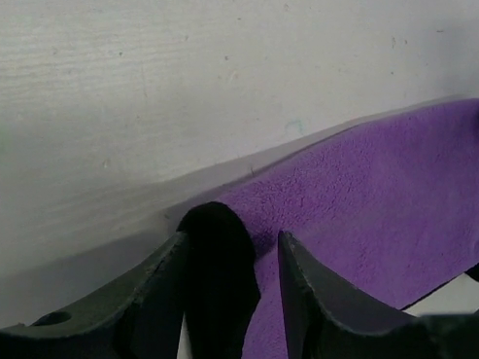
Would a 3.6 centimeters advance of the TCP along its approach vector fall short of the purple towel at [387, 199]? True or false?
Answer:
true
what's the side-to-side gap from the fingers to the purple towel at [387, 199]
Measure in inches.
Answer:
Estimate: 3.7 inches right.
